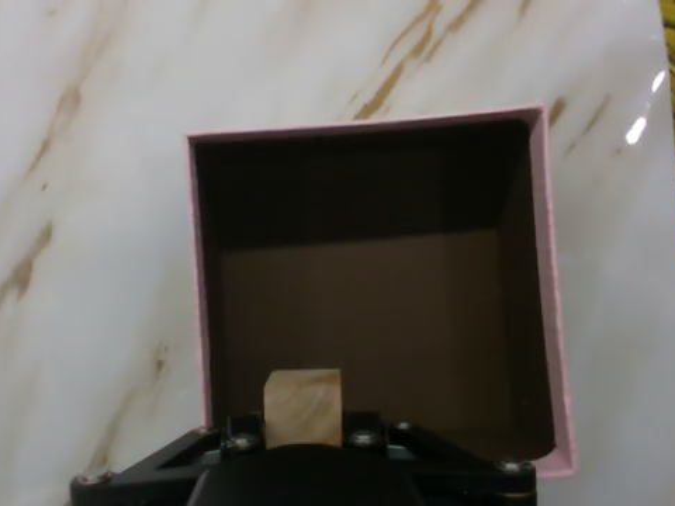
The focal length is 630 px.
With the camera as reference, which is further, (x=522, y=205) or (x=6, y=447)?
(x=6, y=447)

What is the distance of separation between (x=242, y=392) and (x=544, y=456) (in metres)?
0.141

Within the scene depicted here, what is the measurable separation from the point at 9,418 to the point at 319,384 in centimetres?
23.0

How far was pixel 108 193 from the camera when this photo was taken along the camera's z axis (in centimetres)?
31.3

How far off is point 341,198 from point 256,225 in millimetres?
44

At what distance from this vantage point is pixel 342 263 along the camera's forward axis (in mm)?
317

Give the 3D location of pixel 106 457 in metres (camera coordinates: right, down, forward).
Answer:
(-0.114, 0.100, 0.310)

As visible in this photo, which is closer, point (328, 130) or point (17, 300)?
point (328, 130)

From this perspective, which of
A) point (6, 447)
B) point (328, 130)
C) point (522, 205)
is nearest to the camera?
point (328, 130)

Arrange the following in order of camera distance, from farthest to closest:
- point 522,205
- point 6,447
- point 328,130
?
point 6,447 > point 522,205 > point 328,130

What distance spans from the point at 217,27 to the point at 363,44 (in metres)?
0.074

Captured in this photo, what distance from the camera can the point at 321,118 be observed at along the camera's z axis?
12.59 inches

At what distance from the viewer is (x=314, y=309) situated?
315 millimetres

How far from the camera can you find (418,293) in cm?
31.8

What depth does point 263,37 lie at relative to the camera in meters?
0.319

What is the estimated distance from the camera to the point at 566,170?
326 millimetres

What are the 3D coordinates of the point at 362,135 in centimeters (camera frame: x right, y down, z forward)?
(1.0, -4.9, 26.6)

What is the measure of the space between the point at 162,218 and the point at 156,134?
0.042 meters

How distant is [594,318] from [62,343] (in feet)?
0.868

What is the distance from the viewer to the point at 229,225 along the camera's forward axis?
1.028ft

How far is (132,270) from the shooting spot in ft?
1.027

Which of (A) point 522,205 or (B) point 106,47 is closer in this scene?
(A) point 522,205

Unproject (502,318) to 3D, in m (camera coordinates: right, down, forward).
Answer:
(0.082, 0.032, 0.320)
